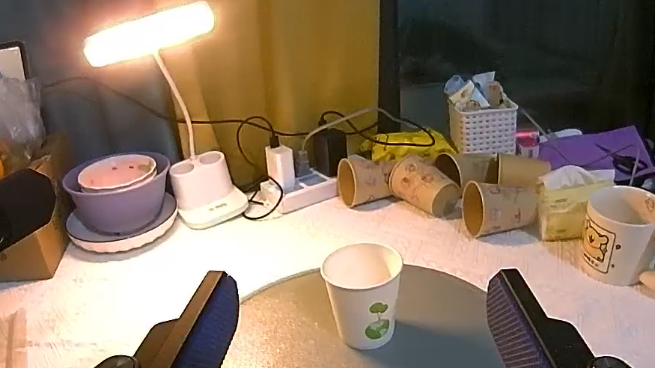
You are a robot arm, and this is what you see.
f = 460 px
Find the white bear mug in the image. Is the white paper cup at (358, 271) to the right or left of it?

left

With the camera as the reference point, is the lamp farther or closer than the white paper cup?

farther

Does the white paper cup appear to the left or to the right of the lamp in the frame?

right

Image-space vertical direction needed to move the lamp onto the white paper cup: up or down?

down

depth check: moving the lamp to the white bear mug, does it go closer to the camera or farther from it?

closer

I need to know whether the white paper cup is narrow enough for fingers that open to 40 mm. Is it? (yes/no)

No

